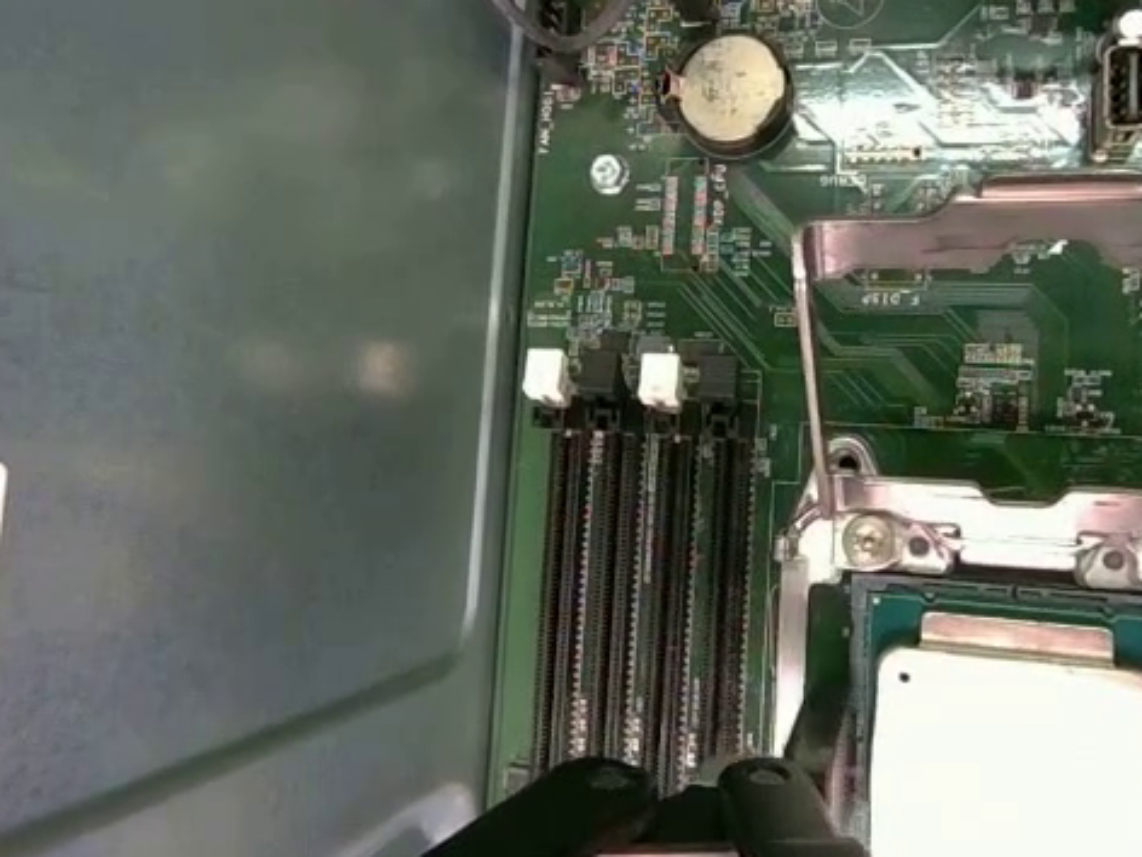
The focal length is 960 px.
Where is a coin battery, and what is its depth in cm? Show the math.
Position in the image: (729, 85)
Edge pixels: (685, 49), (779, 136)
Size in pixels = √((779 − 685)² + (136 − 49)²) = 128 px
Physical size ≈ 2.3 cm
Distance = focal length × physical size ÷ size in pixels = 960 × 2.3 ÷ 128 = 17.2 cm
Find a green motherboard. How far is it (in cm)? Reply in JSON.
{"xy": [625, 240], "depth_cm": 17.5}
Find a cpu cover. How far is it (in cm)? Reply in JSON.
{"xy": [1077, 221], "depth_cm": 14.2}
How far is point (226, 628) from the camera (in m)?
0.113
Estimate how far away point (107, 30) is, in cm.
9.3
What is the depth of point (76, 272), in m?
0.091
